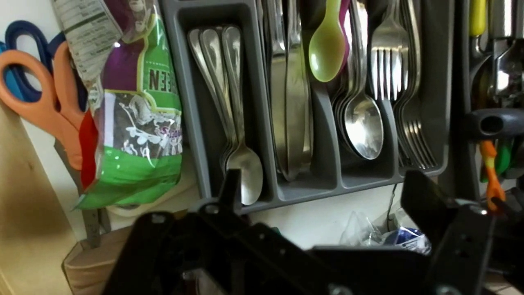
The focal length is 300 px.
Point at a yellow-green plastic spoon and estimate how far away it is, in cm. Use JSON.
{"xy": [327, 51], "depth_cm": 27.9}
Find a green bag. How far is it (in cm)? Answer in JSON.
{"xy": [143, 123], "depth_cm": 20.2}
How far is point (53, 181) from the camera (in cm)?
28.8
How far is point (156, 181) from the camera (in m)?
0.231
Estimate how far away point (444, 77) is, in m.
0.293
